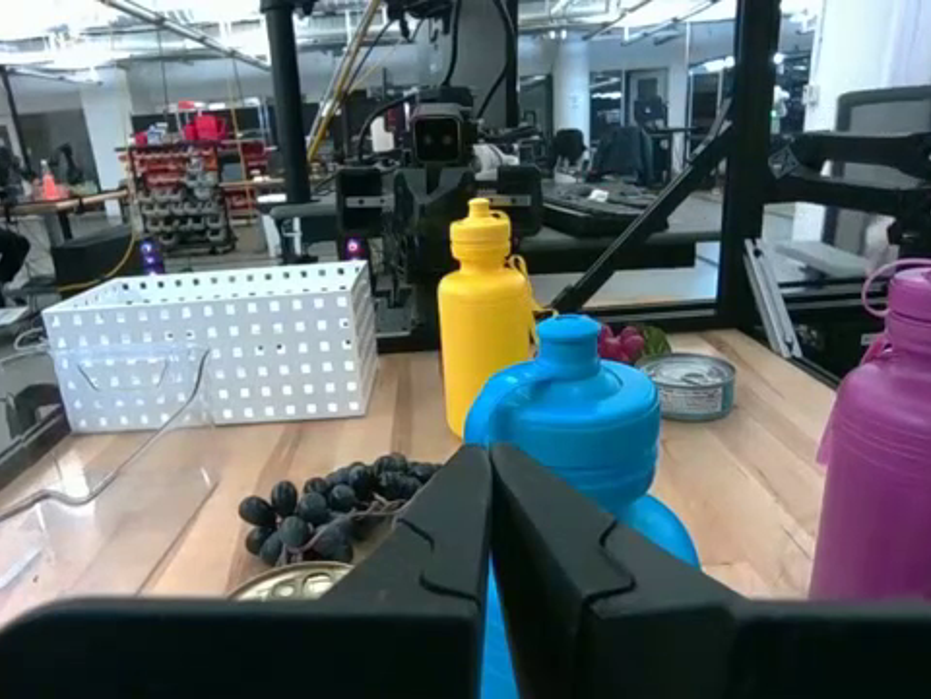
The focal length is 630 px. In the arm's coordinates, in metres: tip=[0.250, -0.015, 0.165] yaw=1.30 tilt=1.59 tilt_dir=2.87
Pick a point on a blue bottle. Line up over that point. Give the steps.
Blue bottle: at (567, 404)
Spot straight below the gripper: below the image
Gap right in the image ≈ 0.027 m
Gap up in the image ≈ 0.069 m
Image right, in the arm's axes = (cos(yaw), sin(yaw)) = (cos(1.30), sin(1.30)) = (0.267, 0.964)
Image up, in the arm's axes = (-sin(yaw), cos(yaw)) = (-0.964, 0.267)
Move = gap right * image right + gap up * image up = 0.027 * (0.267, 0.964) + 0.069 * (-0.964, 0.267) = (-0.059, 0.044) m
Goal = tip + move = (0.250, -0.015) + (-0.059, 0.044) = (0.191, 0.029) m
Length of the move = sqrt((-0.059)^2 + 0.044^2) = 0.074 m
Already lined up (within 0.02 m)? 0.074 >= 0.02, so no
